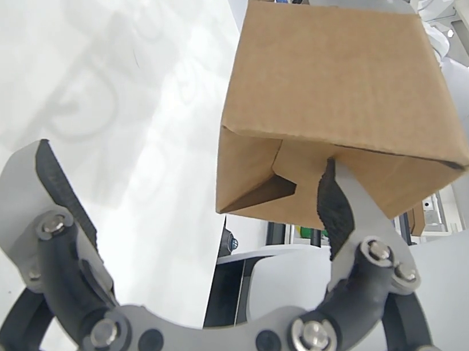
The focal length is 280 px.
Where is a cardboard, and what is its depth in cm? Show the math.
Location: (350, 86)
Endpoints: (232, 73), (455, 110)
Size in the image = √((455 − 232)² + (110 − 73)²) = 226 px
Actual size ≈ 7.7 cm
Distance from the camera = focal length × actual size ÷ size in the image = 280 × 7.7 ÷ 226 = 9.5 cm
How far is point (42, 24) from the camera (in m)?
0.21
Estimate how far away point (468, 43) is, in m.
4.32
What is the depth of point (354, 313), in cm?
6.3
